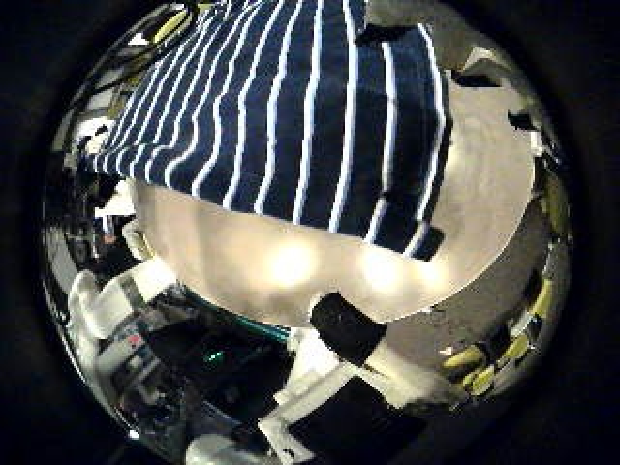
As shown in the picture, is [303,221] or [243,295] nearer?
[303,221]

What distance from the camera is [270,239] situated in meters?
0.129

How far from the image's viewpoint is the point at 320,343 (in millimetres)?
201

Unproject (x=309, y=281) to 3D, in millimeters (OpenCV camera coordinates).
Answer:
(4, 50, 131)

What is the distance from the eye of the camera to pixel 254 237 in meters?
0.134

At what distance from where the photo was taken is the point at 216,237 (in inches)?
5.84

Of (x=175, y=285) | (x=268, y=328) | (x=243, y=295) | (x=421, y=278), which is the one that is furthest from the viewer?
(x=175, y=285)

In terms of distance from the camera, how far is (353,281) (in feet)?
0.392

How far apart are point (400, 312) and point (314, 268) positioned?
0.100m

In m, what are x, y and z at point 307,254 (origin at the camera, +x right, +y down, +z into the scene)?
(0.002, 0.022, 0.124)

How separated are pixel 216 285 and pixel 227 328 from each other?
0.197m

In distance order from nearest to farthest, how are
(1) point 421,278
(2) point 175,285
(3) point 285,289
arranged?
(1) point 421,278, (3) point 285,289, (2) point 175,285

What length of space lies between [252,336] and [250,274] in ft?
0.859

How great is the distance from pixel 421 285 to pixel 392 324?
131.4 centimetres

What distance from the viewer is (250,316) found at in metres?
0.174

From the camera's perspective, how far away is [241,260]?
0.147m

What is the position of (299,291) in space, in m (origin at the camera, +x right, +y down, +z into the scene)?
(-0.005, 0.063, 0.138)

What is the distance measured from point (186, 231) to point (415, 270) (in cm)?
26.1

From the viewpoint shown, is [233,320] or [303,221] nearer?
[303,221]

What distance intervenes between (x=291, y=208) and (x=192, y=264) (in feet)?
0.608

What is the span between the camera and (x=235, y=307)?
0.178 meters

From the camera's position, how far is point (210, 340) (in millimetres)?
232

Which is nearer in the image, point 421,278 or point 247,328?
point 421,278
